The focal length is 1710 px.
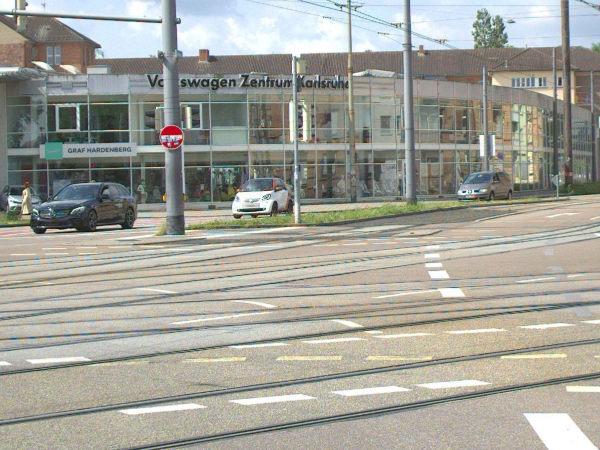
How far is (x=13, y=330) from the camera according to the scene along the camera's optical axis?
54.0ft

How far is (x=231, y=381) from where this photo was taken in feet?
39.5

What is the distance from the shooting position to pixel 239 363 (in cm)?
1301

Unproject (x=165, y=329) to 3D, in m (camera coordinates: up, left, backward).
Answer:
(-0.98, 1.27, -16.20)

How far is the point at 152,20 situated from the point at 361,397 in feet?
107

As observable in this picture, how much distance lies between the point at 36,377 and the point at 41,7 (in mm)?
32716

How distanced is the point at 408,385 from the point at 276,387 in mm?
893

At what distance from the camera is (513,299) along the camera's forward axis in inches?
749

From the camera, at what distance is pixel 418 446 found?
357 inches

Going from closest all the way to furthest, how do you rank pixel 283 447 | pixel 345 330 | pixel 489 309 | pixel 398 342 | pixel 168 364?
pixel 283 447 → pixel 168 364 → pixel 398 342 → pixel 345 330 → pixel 489 309

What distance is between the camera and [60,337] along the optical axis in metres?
15.8

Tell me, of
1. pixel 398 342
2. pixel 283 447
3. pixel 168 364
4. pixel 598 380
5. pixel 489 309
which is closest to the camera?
pixel 283 447

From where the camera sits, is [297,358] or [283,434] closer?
[283,434]

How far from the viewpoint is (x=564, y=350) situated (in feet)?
44.7

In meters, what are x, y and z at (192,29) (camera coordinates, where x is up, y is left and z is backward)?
(4.82, 2.67, -42.62)

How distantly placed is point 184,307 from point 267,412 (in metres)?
8.54

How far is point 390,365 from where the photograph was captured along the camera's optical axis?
42.0 ft

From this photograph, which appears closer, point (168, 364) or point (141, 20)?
point (168, 364)

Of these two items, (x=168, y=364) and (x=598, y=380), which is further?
(x=168, y=364)

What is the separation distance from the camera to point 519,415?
1010 centimetres

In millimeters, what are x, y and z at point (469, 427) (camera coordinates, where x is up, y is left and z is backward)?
(-1135, -956, -9670)

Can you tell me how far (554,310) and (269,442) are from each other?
8624 millimetres

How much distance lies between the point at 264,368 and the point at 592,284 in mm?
9306
